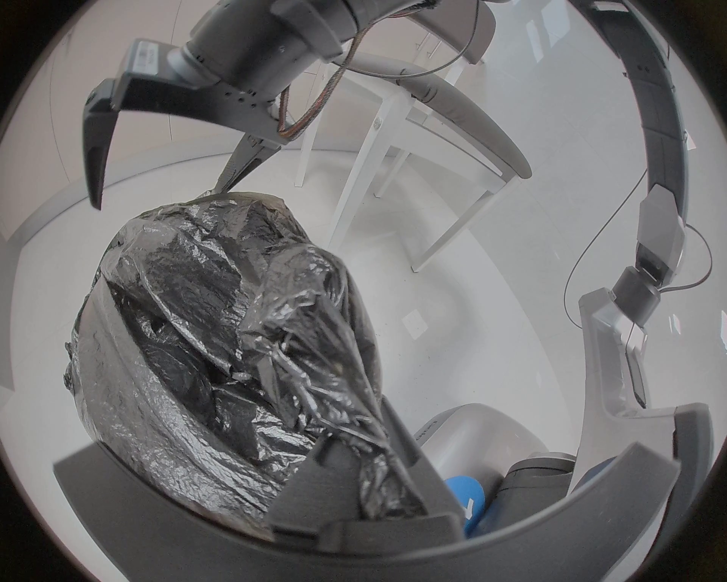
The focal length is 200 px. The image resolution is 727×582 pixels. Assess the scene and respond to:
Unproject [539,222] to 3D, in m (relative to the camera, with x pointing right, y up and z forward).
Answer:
(0.874, 0.344, 0.735)

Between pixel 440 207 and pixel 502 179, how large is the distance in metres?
0.726

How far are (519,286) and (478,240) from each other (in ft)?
1.165

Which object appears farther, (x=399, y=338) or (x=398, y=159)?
(x=398, y=159)

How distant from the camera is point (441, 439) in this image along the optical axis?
0.213m

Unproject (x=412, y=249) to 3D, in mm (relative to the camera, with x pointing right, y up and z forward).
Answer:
(184, 156, 713)

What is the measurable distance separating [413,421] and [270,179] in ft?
2.817

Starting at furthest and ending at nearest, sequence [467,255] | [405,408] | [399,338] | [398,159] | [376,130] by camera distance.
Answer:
[467,255] > [398,159] > [399,338] > [405,408] > [376,130]

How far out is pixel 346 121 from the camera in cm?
66.3

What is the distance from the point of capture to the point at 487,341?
2.230ft

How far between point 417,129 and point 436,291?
54.7cm

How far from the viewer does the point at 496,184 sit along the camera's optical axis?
1.109 ft

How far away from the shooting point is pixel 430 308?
2.038 feet

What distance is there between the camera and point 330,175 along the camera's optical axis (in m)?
0.722

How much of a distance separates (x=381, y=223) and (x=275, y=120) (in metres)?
0.653

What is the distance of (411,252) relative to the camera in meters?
0.701

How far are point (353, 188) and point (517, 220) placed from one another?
100.0cm

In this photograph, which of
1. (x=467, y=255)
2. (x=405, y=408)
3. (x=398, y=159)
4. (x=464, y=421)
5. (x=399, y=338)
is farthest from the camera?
(x=467, y=255)

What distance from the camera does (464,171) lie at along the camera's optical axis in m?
0.286

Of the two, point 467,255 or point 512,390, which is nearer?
point 512,390

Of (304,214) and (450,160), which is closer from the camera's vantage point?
(450,160)

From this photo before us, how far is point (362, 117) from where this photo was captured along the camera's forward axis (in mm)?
677

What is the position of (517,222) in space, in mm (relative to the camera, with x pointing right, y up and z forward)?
(798, 355, 821)
